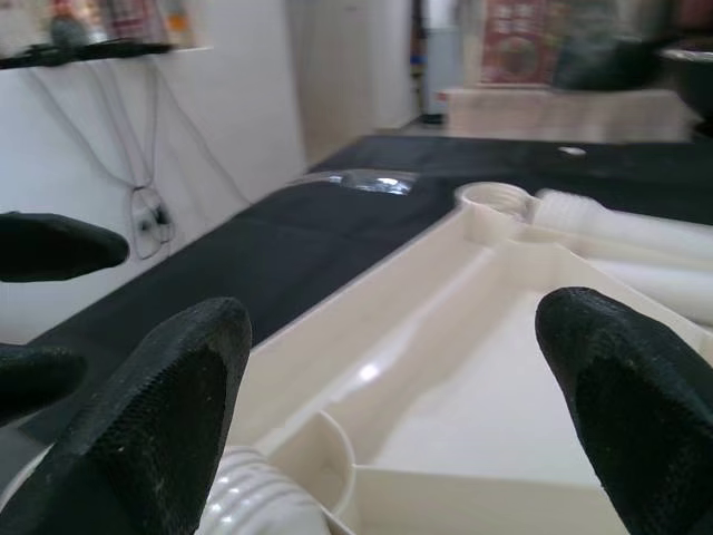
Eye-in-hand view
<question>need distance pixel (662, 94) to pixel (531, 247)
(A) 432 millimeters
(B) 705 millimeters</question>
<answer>(B) 705 millimeters</answer>
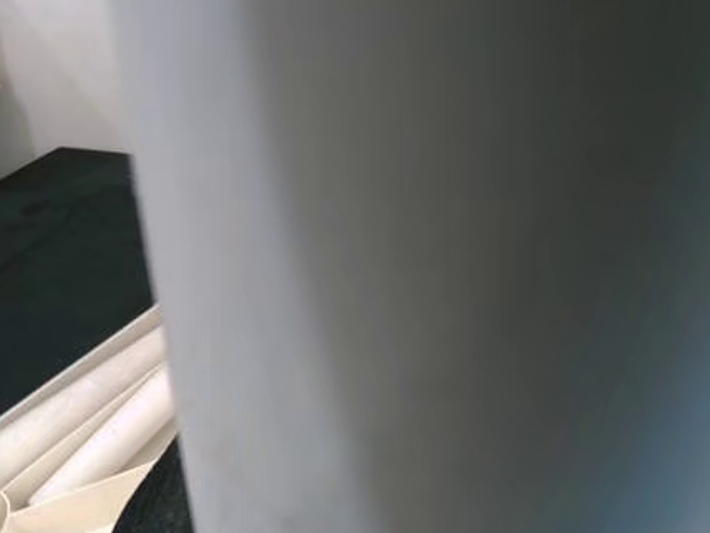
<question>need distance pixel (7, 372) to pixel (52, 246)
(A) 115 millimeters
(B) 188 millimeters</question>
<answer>(B) 188 millimeters</answer>
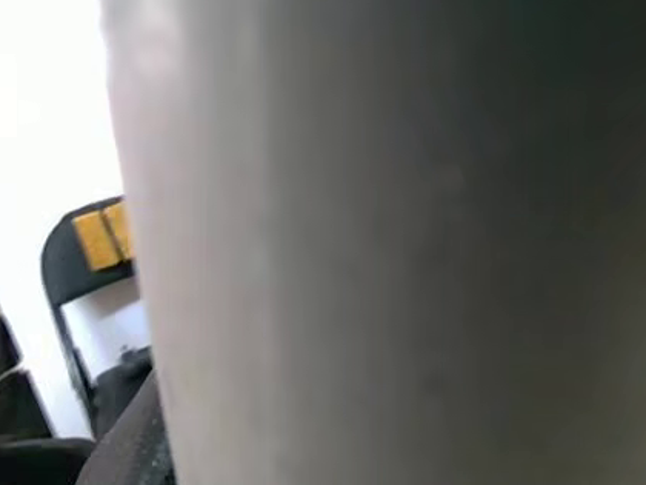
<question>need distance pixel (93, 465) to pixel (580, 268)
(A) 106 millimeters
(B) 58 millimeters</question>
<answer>(B) 58 millimeters</answer>
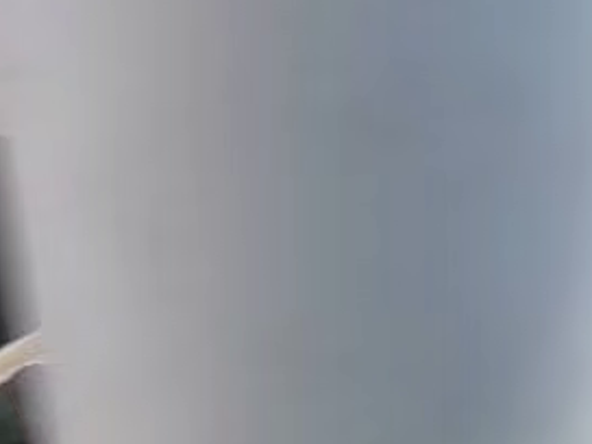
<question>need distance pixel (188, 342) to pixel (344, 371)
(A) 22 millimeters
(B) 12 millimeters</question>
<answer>(B) 12 millimeters</answer>
